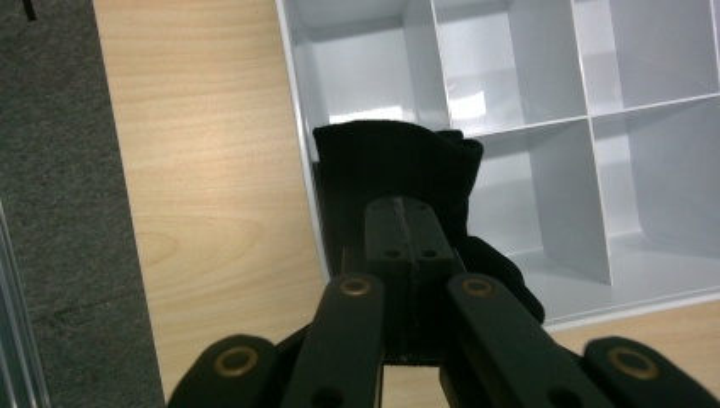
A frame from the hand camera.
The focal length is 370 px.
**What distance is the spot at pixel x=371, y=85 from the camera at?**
208 millimetres

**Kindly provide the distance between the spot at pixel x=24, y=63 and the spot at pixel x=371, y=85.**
1014 millimetres

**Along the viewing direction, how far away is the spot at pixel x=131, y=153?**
204 millimetres

